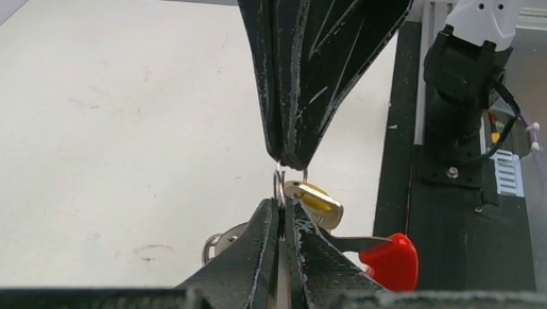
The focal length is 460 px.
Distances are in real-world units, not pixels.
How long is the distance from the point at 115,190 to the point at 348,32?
465mm

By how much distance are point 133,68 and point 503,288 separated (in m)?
0.589

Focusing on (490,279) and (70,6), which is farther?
(70,6)

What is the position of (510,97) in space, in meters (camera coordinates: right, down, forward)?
(0.260, -0.063, 0.493)

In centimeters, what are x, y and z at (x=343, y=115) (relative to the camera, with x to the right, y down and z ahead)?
(9.5, -5.3, 62.1)

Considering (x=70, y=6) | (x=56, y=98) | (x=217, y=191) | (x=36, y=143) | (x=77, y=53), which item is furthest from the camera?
(x=70, y=6)

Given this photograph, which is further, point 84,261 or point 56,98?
point 56,98

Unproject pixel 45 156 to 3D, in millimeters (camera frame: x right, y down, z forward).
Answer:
(-300, 3, 615)

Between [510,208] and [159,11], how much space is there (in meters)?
0.651

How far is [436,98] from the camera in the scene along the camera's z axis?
1.811 ft

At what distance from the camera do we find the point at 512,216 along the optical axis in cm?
49.8

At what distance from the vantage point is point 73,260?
0.509 metres

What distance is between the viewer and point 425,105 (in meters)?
0.608

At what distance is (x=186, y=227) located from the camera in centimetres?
52.4

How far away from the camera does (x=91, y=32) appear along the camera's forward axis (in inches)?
31.36

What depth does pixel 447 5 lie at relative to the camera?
2.523 ft

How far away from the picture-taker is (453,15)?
0.458 m

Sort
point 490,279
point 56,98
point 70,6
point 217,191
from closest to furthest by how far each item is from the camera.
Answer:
point 490,279 → point 217,191 → point 56,98 → point 70,6

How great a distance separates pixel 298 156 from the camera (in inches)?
6.30

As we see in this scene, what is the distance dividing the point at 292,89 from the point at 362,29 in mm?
42

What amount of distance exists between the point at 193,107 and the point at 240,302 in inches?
23.58

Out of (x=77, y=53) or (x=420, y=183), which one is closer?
(x=420, y=183)

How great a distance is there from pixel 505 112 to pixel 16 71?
0.732 metres
